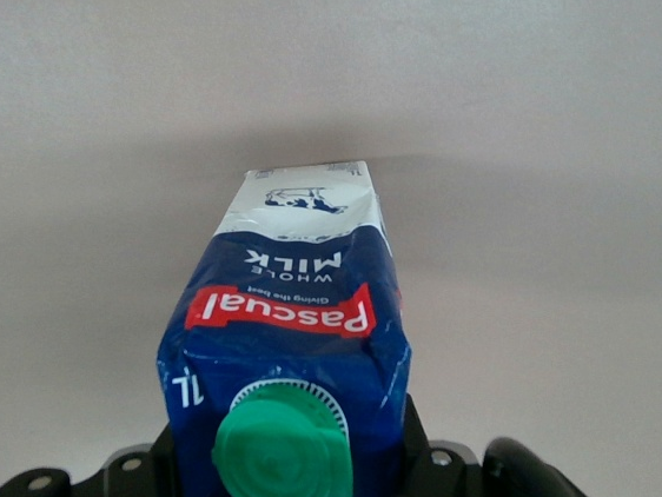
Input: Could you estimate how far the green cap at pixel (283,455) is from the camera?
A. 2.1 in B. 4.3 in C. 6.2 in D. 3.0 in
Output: B
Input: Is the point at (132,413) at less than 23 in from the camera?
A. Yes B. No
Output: A
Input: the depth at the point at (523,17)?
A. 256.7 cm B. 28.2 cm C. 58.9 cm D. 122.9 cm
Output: B
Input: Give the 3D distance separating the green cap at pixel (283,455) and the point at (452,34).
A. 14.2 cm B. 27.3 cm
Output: B
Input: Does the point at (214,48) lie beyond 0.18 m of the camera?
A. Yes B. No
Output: A
